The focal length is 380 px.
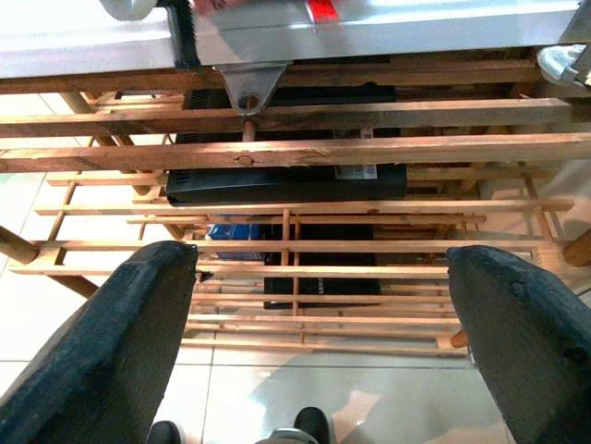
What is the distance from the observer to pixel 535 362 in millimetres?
67

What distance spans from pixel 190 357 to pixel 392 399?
0.412 meters

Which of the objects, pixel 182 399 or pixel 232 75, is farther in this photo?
pixel 182 399

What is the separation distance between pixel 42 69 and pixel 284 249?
0.273 metres

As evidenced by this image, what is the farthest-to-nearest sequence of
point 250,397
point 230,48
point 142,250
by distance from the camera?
point 250,397 > point 230,48 > point 142,250

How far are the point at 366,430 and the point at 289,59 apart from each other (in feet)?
2.253

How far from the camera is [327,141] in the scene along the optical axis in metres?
0.226

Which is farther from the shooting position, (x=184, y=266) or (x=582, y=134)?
(x=582, y=134)

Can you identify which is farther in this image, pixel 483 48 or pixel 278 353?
pixel 278 353

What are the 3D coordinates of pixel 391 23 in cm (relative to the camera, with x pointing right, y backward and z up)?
(5.5, -21.5, 11.2)

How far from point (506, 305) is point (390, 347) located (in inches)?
28.69

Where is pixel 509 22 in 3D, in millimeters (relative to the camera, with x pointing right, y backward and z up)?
(125, -217, 114)

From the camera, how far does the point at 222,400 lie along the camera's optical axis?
2.381 ft

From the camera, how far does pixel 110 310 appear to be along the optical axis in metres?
0.064

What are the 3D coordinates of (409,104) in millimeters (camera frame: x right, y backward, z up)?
(71, -232, 70)

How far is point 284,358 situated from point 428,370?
0.928 ft

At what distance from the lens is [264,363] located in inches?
29.60

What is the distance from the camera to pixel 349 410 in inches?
27.73

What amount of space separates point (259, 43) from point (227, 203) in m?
0.201

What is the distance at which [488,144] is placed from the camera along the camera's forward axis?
219 mm

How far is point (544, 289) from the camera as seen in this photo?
0.226ft

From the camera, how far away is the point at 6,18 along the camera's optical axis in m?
0.212

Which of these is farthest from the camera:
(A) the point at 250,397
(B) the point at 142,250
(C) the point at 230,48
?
(A) the point at 250,397
